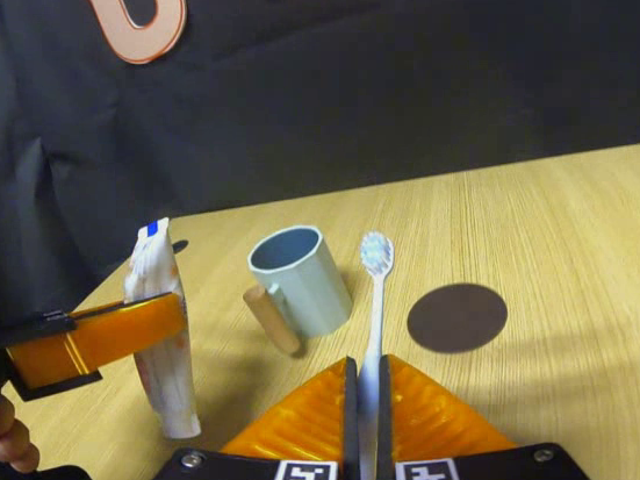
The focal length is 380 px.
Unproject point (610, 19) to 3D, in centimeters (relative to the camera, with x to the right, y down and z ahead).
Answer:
(36.4, -31.0, 27.7)

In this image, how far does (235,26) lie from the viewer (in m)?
0.480

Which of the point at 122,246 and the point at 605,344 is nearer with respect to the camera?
the point at 605,344

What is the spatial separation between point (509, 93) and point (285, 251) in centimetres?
38.0

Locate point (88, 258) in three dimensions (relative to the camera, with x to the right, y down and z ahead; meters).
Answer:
(-0.663, 0.079, 0.912)

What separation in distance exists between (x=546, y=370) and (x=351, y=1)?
523mm

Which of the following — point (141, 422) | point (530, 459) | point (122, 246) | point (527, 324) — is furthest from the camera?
point (122, 246)

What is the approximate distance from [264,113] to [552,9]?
0.478m

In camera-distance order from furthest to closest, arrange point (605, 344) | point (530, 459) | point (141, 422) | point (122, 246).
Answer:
point (122, 246) → point (141, 422) → point (605, 344) → point (530, 459)

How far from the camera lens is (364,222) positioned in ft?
1.691

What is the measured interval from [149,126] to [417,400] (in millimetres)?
767

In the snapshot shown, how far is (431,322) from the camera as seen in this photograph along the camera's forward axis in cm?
31.5

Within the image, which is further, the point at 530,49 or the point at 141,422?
the point at 530,49

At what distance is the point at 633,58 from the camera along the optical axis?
30.1cm

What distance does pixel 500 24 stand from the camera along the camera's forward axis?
0.354m

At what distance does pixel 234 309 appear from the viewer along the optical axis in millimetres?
453

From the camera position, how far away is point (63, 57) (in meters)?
0.630

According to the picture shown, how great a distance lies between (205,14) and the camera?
18.83 inches

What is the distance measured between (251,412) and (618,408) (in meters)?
0.296

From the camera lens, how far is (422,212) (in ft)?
1.582

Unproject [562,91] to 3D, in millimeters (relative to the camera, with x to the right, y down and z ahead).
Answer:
(328, -224, 387)

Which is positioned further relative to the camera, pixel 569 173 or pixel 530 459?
pixel 569 173

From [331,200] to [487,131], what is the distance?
28.3cm
